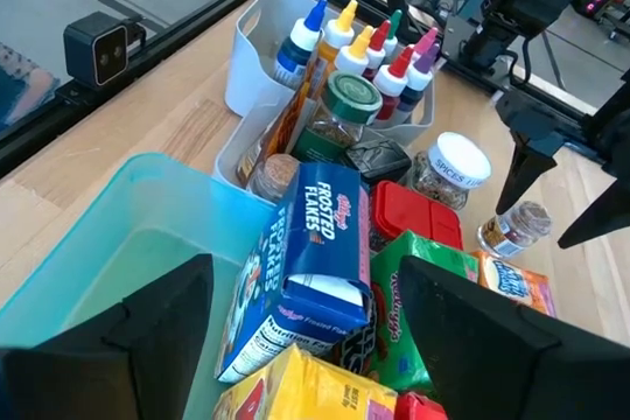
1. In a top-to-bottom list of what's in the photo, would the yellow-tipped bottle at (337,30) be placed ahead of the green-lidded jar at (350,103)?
Yes.
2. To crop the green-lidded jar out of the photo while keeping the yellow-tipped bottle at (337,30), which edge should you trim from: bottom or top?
Bottom.
